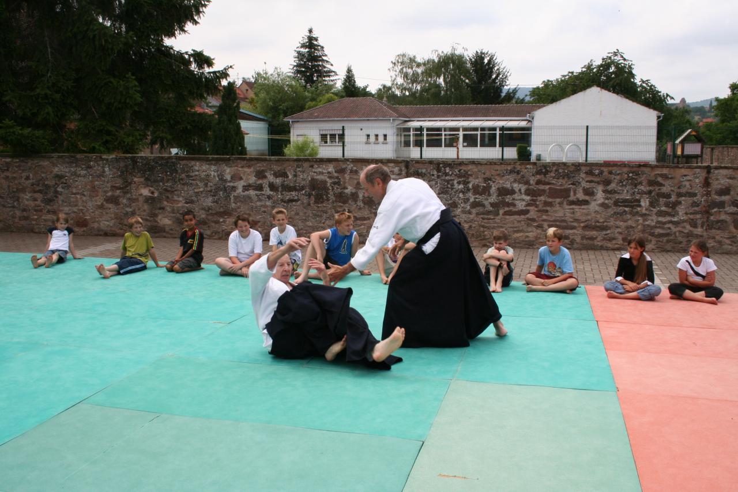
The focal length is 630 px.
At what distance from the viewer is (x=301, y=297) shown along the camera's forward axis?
17.3ft

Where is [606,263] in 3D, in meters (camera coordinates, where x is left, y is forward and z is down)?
(-4.11, 10.87, 0.30)

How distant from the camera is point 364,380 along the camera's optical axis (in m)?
4.96

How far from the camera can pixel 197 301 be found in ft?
25.9

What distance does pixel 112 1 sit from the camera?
58.2 ft

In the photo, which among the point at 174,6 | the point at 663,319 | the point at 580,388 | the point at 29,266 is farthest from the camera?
the point at 174,6

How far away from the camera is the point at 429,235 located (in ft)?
18.5

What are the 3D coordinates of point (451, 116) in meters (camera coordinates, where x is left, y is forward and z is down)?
(-6.12, 46.59, -9.60)

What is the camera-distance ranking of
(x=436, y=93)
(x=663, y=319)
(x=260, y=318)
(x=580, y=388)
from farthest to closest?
(x=436, y=93)
(x=663, y=319)
(x=260, y=318)
(x=580, y=388)

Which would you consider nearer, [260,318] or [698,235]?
[260,318]

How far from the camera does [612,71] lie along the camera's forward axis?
5444 centimetres

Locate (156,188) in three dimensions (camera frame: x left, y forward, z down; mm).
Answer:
(4814, 14266, -1306)

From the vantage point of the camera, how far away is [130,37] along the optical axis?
17078 mm

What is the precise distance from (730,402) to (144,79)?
58.4 ft

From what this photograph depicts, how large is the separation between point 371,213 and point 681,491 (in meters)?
10.5

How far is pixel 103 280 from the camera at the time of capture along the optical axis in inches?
367

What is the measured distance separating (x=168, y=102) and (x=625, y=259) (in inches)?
585

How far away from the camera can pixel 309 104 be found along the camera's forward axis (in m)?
58.4

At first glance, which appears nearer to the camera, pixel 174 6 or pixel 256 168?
pixel 256 168

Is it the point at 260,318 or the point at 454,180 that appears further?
the point at 454,180

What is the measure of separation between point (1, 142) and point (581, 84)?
52.1m

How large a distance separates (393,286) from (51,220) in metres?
11.9

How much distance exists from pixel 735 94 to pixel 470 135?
27.0 metres
